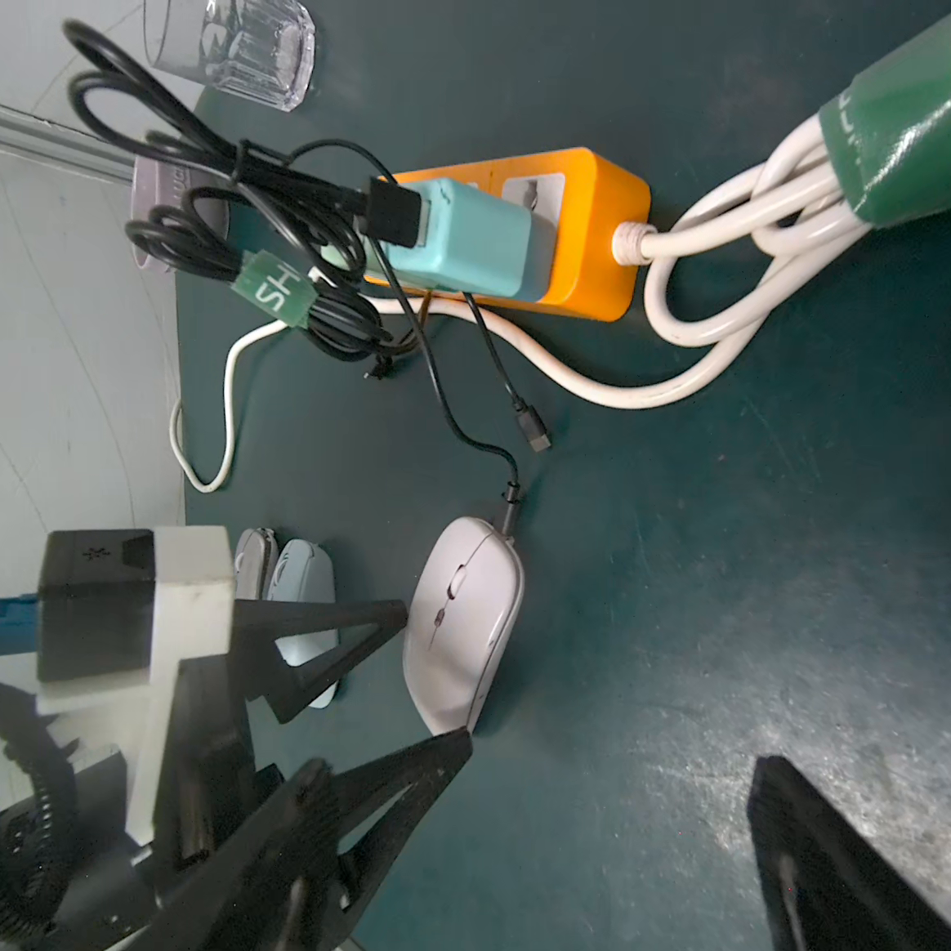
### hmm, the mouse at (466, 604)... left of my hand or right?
left

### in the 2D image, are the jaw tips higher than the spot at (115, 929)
yes

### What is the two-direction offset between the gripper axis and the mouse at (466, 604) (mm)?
left 33 mm, down 74 mm

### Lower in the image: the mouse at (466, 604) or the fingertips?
the fingertips

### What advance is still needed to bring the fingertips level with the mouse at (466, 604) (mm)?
142 mm

